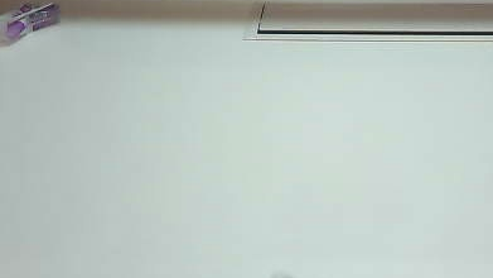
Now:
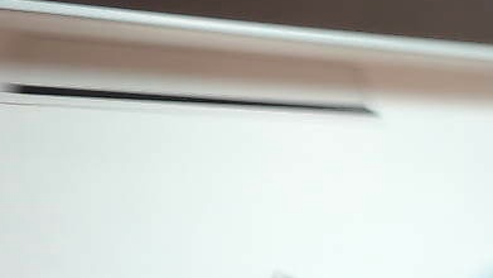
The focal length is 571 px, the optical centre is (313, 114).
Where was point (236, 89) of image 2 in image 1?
[449, 24]
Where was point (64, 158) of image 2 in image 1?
[306, 66]
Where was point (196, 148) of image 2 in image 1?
[420, 59]
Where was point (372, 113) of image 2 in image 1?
out of view
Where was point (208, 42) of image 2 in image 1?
[415, 0]
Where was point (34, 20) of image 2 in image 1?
out of view
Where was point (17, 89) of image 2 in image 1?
[260, 31]
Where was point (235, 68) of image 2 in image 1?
[445, 13]
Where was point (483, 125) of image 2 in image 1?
out of view
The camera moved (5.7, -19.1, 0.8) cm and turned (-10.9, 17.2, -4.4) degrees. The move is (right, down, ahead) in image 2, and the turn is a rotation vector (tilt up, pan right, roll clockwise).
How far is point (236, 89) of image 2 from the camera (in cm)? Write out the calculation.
Match in image 1: (449, 24)
Lens distortion: small
Corrected for the turn = (449, 24) rotated by (10.9, -17.2, 4.4) degrees = (288, -84)
Parallax in y = -84 - 89 = -173 px
Pixels from centre = -84 - 114 = -198 px
Depth = (focal length * move down - pixels from centre * move ahead) / parallax = (571 * (-19.1) - (-198) * 0.8) / (-173) = (-10906.1 - (-158.4)) / (-173) = -10747.7 / (-173) = 62.1 cm
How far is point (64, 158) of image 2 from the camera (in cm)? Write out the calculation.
Match in image 1: (306, 66)
Lens distortion: small
Corrected for the turn = (306, 66) rotated by (10.9, -17.2, 4.4) degrees = (133, -60)
Parallax in y = -60 - 158 = -218 px
Pixels from centre = -60 - 114 = -174 px
Depth = (focal length * move down - pixels from centre * move ahead) / parallax = (571 * (-19.1) - (-174) * 0.8) / (-218) = (-10906.1 - (-139.2)) / (-218) = -10766.9 / (-218) = 49.4 cm
